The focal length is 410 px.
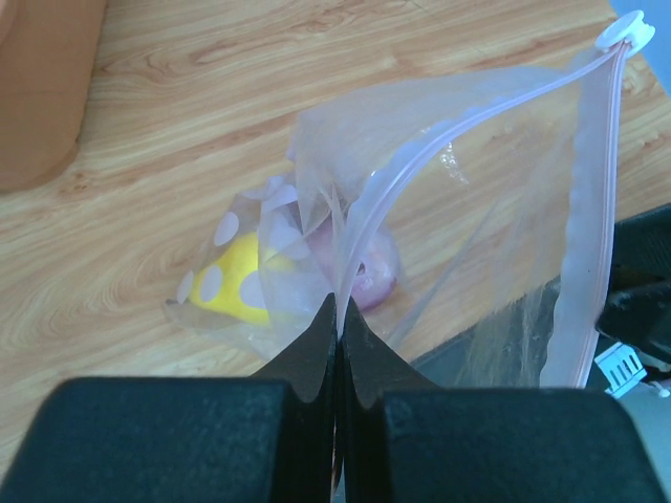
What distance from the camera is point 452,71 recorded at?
0.47 m

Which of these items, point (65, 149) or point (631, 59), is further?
point (631, 59)

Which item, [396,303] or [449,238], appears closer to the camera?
[396,303]

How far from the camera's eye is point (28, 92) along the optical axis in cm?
26.0

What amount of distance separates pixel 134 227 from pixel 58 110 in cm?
10.5

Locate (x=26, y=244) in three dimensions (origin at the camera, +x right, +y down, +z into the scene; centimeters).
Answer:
(-26.2, -0.8, 33.6)

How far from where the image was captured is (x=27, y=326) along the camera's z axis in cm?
32.3

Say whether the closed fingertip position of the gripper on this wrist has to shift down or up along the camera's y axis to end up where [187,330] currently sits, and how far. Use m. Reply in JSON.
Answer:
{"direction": "down", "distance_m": 0.044}

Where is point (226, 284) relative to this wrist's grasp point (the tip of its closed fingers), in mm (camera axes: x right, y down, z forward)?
(-91, 3, 175)

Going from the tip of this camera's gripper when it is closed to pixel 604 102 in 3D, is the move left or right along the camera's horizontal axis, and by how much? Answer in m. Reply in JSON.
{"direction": "right", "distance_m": 0.092}

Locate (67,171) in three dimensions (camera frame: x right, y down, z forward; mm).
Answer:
(-242, -73, 356)

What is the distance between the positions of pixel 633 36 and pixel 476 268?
304mm

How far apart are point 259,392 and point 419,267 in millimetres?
383

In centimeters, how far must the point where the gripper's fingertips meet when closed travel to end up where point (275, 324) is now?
18.8

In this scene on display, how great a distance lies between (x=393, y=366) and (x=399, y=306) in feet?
1.02

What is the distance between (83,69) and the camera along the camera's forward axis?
0.33 metres

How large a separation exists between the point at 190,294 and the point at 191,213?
0.257 ft

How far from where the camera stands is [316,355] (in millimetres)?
93

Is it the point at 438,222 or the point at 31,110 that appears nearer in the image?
the point at 31,110

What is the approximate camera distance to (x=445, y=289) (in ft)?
1.34

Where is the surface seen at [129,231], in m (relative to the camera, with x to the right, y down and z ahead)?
(-0.186, -0.021, 0.356)

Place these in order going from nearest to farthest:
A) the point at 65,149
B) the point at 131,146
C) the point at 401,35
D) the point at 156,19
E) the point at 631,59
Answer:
the point at 65,149, the point at 131,146, the point at 156,19, the point at 401,35, the point at 631,59

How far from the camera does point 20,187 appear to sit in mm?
333

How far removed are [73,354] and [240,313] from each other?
138mm

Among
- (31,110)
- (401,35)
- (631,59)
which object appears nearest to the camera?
(31,110)

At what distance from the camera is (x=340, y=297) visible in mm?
127

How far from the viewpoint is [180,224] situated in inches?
14.41
